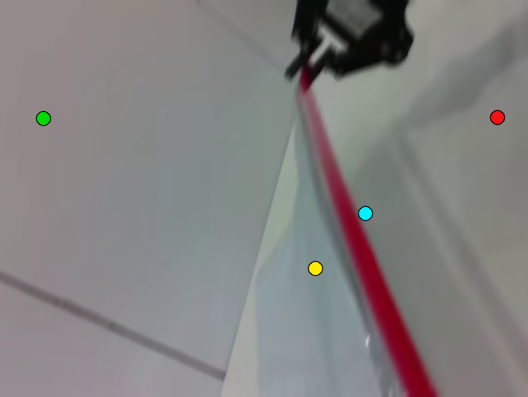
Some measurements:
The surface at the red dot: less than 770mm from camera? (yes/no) yes
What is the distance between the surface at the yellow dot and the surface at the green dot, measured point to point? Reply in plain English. Best guess: 271mm.
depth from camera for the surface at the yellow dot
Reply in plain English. Its depth is about 424mm.
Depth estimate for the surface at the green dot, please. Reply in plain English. Roughly 445mm.
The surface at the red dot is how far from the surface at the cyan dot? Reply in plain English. 121mm
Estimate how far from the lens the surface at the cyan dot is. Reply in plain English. It's 407mm away.
